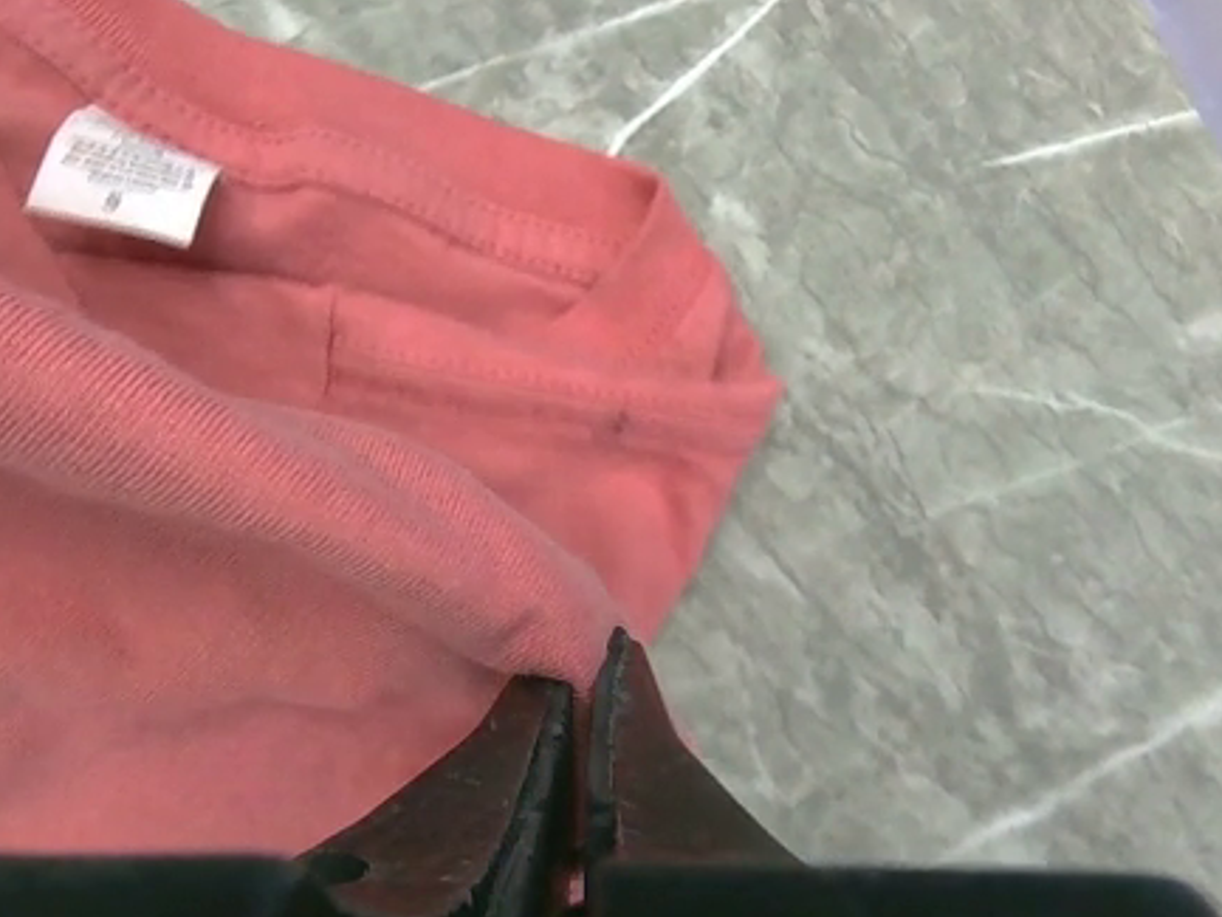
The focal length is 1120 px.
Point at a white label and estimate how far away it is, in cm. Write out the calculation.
Location: (114, 179)
Opposite edges: (45, 152), (198, 211)
Size in pixels = sqrt((198 - 45)^2 + (211 - 152)^2) = 164 px
Real size: about 2.8 cm
Distance from the camera = focal length * real size / size in pixels = 1120 * 2.8 / 164 = 19.1 cm
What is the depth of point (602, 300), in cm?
21.9
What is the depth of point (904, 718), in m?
0.255
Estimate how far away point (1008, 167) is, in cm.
26.2
